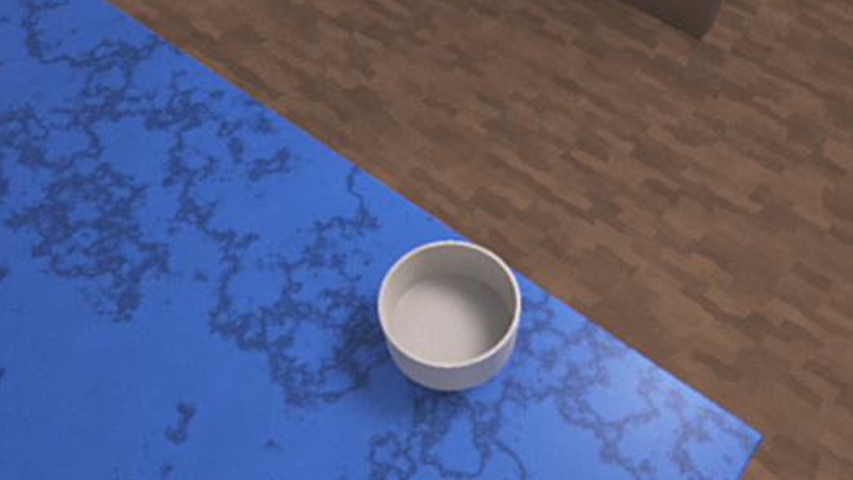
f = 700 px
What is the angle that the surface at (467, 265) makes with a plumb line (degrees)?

1

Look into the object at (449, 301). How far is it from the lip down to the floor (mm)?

43

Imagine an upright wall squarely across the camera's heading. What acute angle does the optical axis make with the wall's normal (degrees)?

57

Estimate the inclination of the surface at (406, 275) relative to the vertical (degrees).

1

